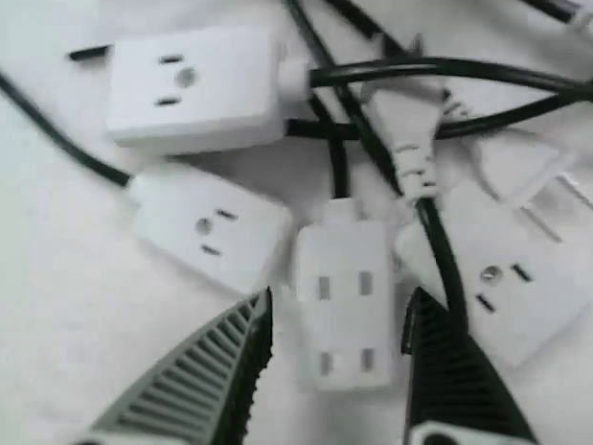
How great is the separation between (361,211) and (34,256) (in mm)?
133

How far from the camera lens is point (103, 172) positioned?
15.7 centimetres

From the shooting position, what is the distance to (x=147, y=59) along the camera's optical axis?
12.2cm

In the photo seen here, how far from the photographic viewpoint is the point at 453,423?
0.08 metres

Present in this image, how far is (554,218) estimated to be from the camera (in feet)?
0.43

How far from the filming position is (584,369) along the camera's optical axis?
0.433 ft

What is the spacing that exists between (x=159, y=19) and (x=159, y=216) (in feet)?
0.24

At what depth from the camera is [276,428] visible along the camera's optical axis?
0.16m

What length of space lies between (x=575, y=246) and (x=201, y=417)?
0.380ft

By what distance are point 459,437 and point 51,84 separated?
6.99 inches

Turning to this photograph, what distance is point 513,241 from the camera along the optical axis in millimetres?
120

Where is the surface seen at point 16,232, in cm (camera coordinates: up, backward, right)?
(-0.4, -17.6, -11.3)

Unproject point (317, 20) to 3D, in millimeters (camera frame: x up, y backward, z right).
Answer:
(66, -143, 7)

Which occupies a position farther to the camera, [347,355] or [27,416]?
[27,416]

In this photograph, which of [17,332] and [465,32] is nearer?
[465,32]

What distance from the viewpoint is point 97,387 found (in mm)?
173

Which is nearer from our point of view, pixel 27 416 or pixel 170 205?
pixel 170 205

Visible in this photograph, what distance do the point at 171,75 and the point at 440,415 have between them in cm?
10.6

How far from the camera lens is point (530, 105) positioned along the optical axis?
0.12 meters

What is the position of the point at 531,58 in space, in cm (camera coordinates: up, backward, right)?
(4.8, -12.9, 7.0)
